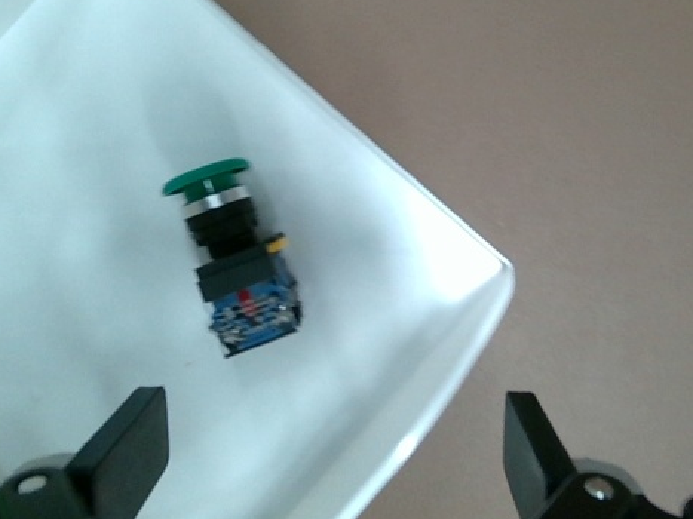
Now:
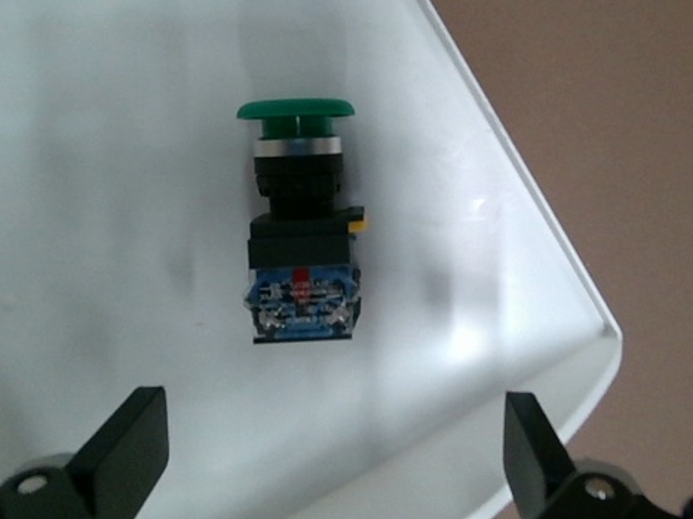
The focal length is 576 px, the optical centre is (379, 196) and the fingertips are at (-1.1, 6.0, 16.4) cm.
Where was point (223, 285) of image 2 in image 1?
[195, 326]
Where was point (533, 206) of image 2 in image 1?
[413, 190]
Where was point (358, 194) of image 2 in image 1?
[277, 223]
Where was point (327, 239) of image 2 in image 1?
[255, 262]
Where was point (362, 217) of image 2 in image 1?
[280, 238]
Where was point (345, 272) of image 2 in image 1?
[275, 282]
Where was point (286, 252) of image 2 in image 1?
[228, 282]
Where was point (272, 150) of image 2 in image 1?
[195, 210]
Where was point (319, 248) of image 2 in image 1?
[251, 270]
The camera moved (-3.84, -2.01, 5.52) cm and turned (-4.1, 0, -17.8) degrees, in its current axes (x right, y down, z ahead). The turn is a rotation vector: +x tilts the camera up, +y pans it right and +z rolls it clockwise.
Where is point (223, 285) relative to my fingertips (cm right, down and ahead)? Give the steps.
Match in image 1: (195, 326)
Lens distortion: small
Corrected for the turn = (195, 326) rotated by (4.1, 0, 17.8) degrees = (172, 222)
Shift in y = 222 - 285 = -63 px
Pixels from centre = 222 - 196 = 26 px
Depth = (focal length · move down - pixels from centre · move ahead) / shift = (576 · (-2.01) - 26 · 5.52) / (-63) = (-1157.76 - 143.52) / (-63) = -1301.28 / (-63) = 20.7 cm
Right of the camera = (x - centre x) · depth / focal length = (223 - 379) · 20.7 / 576 = -5.6 cm
Down from the camera = (y - centre y) · depth / focal length = (285 - 196) · 20.7 / 576 = 3.2 cm
Offset = (right, down, depth) - fingertips = (-5.6, 3.2, 20.7) - (-1.1, 6.0, 16.4) = (-4.5, -2.8, 4.3) cm
Between the fingers? no
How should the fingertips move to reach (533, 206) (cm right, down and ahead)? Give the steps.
Match in image 1: (413, 190)
Lens distortion: small
Corrected for the turn = (413, 190) rotated by (4.1, 0, 17.8) degrees = (420, 160)
Shift in x = 420 - 533 = -113 px
Pixels from centre = 420 - 379 = 41 px
Depth = (focal length · move right - pixels from centre · move ahead) / shift = (576 · (-3.84) - 41 · 5.52) / (-113) = (-2211.84 - 226.32) / (-113) = -2438.16 / (-113) = 21.6 cm
Right of the camera = (x - centre x) · depth / focal length = (533 - 379) · 21.6 / 576 = 5.8 cm
Down from the camera = (y - centre y) · depth / focal length = (206 - 196) · 21.6 / 576 = 0.4 cm
Offset = (right, down, depth) - fingertips = (5.8, 0.4, 21.6) - (-1.1, 6.0, 16.4) = (6.9, -5.6, 5.2) cm
Between the fingers? no
